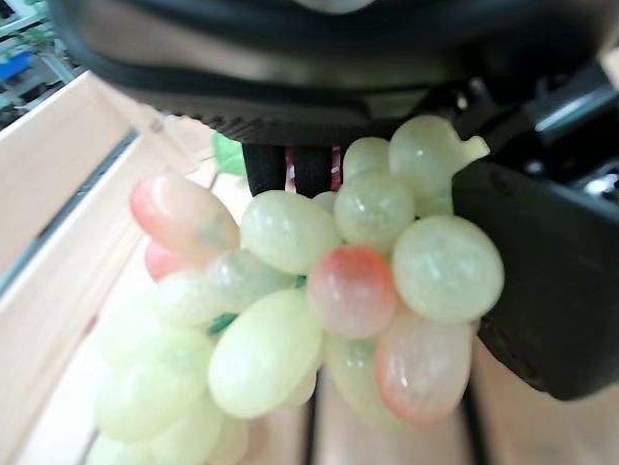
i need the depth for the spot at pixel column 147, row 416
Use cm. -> 8.1 centimeters.
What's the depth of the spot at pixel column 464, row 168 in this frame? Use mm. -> 68 millimeters.
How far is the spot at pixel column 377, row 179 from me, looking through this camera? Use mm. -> 75 millimeters.
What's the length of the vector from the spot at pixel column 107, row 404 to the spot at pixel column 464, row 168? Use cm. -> 10.5 centimeters.
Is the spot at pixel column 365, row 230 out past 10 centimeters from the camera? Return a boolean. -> False
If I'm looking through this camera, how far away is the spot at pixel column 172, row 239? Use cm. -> 8.9 centimeters.
